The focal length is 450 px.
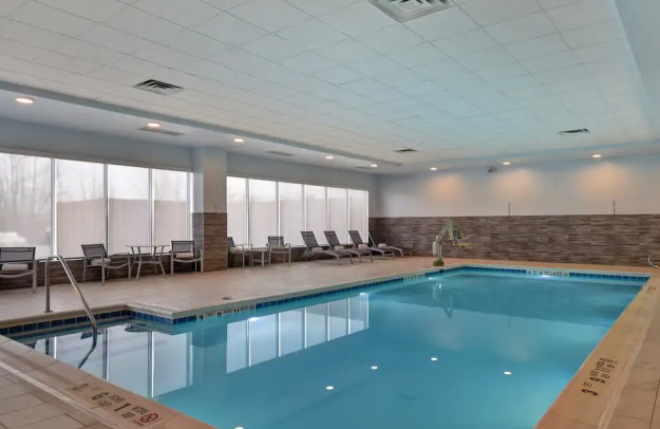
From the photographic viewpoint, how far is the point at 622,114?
6.85 metres

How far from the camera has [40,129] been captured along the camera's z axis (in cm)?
764

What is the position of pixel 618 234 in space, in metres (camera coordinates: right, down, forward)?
(6.79, 0.46, 10.41)

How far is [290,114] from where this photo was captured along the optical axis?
703 cm

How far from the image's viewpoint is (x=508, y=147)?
958 centimetres

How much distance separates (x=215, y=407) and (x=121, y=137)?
6.86 m

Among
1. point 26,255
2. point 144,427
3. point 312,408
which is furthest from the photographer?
point 26,255

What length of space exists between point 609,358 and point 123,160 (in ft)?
27.2

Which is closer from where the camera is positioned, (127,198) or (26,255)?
(26,255)

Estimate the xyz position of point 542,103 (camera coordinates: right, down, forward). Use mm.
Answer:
(2971, -1552, 6293)

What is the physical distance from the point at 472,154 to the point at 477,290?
3690 mm

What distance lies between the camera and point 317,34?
4139 mm

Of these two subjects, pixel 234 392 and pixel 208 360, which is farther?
pixel 208 360

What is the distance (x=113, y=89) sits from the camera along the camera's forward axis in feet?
19.0

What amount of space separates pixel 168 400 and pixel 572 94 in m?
5.85

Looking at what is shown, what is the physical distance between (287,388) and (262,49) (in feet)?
10.3

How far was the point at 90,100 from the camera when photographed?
6343 mm

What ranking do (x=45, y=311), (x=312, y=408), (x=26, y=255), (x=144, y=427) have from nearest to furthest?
(x=144, y=427), (x=312, y=408), (x=45, y=311), (x=26, y=255)

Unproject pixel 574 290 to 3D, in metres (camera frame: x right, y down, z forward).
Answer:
(4.41, 1.36, 7.94)

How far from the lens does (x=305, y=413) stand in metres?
3.03

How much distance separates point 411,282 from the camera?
908 centimetres

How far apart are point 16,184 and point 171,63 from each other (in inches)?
171

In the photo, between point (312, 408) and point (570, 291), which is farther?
point (570, 291)
